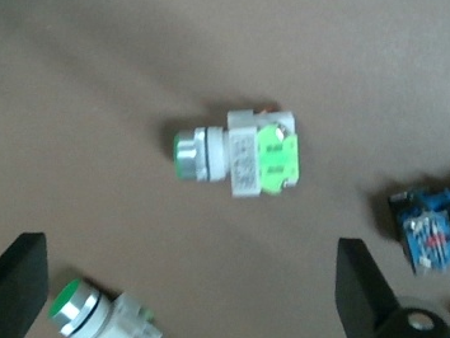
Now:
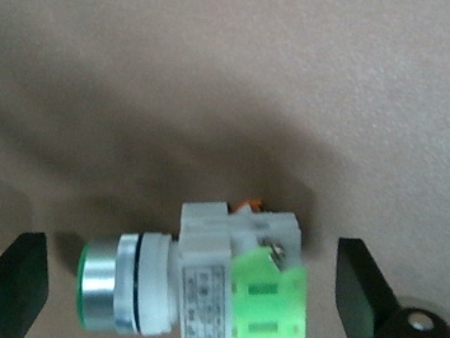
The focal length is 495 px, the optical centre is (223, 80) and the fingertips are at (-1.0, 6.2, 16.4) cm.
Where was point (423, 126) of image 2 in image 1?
[364, 61]
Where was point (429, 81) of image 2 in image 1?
[365, 35]
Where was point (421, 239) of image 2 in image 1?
[367, 129]
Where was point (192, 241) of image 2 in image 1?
[236, 126]
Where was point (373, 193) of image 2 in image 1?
[337, 102]
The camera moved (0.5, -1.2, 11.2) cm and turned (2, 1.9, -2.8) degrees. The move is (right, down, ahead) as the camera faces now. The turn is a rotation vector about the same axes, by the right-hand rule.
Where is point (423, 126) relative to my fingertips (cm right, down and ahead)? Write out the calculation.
Match in image 1: (364, 61)
Lens distortion: small
With the camera's turn undone = (364, 61) rotated by (-2, -1.9, 2.8) degrees = (347, 85)
Shift in x = 347 - 423 = -76 px
Pixels from centre = 347 - 223 = 124 px
Depth = (focal length * move right - pixels from centre * move ahead) / shift = (495 * 0.5 - 124 * 11.2) / (-76) = (247.5 - 1388.8) / (-76) = -1141.3 / (-76) = 15.0 cm
Right of the camera = (x - centre x) * depth / focal length = (423 - 223) * 15.0 / 495 = 6.1 cm
Down from the camera = (y - centre y) * depth / focal length = (126 - 80) * 15.0 / 495 = 1.4 cm
From the fingertips = (right, down, depth) - fingertips = (6.1, 1.4, 15.0) - (-1.0, 6.2, 16.4) = (7.1, -4.8, -1.4) cm
Between the fingers? no
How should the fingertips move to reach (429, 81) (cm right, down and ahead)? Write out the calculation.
Match in image 1: (365, 35)
Lens distortion: small
With the camera's turn undone = (365, 35) rotated by (-2, -1.9, 2.8) degrees = (349, 59)
Shift in x = 349 - 429 = -80 px
Pixels from centre = 349 - 223 = 126 px
Depth = (focal length * move right - pixels from centre * move ahead) / shift = (495 * 0.5 - 126 * 11.2) / (-80) = (247.5 - 1411.2) / (-80) = -1163.7 / (-80) = 14.5 cm
Right of the camera = (x - centre x) * depth / focal length = (429 - 223) * 14.5 / 495 = 6.0 cm
Down from the camera = (y - centre y) * depth / focal length = (81 - 80) * 14.5 / 495 = 0.0 cm
From the fingertips = (right, down, depth) - fingertips = (6.0, 0.0, 14.5) - (-1.0, 6.2, 16.4) = (7.0, -6.2, -1.9) cm
Between the fingers? no
